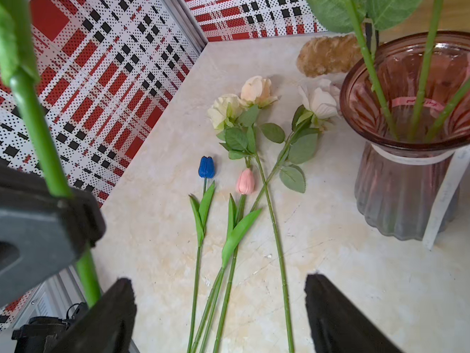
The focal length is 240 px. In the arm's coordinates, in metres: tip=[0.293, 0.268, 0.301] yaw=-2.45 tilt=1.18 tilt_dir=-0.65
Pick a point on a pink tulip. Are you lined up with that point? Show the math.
Pink tulip: at (247, 179)
Where the gripper would land if lowered straight down: (334, 338)
Error right in the picture ≈ -0.081 m
Error up in the picture ≈ 0.219 m
Picture right, in the arm's axes = (cos(yaw), sin(yaw)) = (cos(-2.45), sin(-2.45)) = (-0.770, -0.638)
Picture up, in the arm's axes = (-sin(yaw), cos(yaw)) = (0.638, -0.770)
Move = error right × picture right + error up × picture up = -0.081 × (-0.770, -0.638) + 0.219 × (0.638, -0.770) = (0.202, -0.117) m
New position = tip + move = (0.293, 0.268) + (0.202, -0.117) = (0.495, 0.151) m
Distance to move = √(0.202² + (-0.117)²) = 0.233 m
Lined up (within 0.02 m)? 0.233 ≥ 0.02, so no
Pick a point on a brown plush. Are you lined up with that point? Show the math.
Brown plush: at (327, 54)
Where the gripper would land if lowered straight down: (334, 338)
Error right in the picture ≈ 0.103 m, ignoring height (the point only appears left of the landing spot because of the viewpoint)
Error up in the picture ≈ 0.360 m
Picture right, in the arm's axes = (cos(yaw), sin(yaw)) = (cos(-2.45), sin(-2.45)) = (-0.770, -0.638)
Picture up, in the arm's axes = (-sin(yaw), cos(yaw)) = (0.638, -0.770)
Move = error right × picture right + error up × picture up = 0.103 × (-0.770, -0.638) + 0.360 × (0.638, -0.770) = (0.150, -0.343) m
New position = tip + move = (0.293, 0.268) + (0.150, -0.343) = (0.443, -0.075) m
Distance to move = √(0.150² + (-0.343)²) = 0.374 m
Lined up (within 0.02 m)? 0.374 ≥ 0.02, so no
